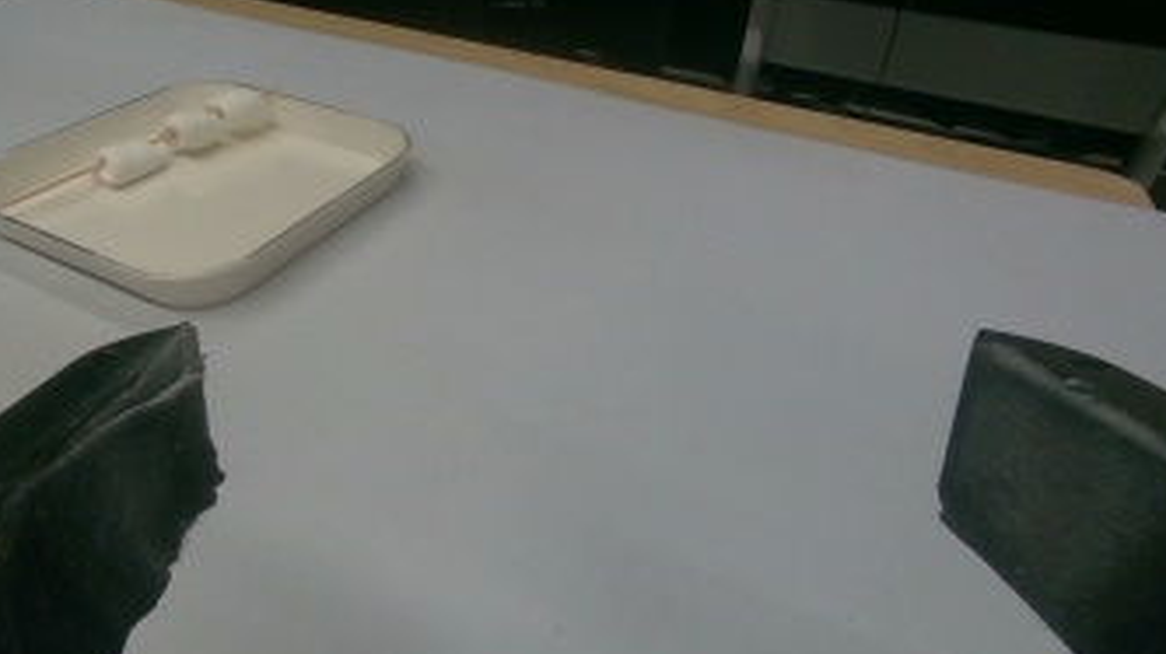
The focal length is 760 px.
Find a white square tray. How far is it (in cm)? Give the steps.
Location: (183, 236)
Opposite edges: (44, 253), (377, 123)
Apparent size = sqrt((377 - 44)^2 + (253 - 123)^2) = 357 px
Actual size ≈ 15.7 cm
Distance = focal length * actual size / apparent size = 760 * 15.7 / 357 = 33.4 cm
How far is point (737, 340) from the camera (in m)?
0.267
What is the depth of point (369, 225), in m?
0.325
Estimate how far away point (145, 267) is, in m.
0.293
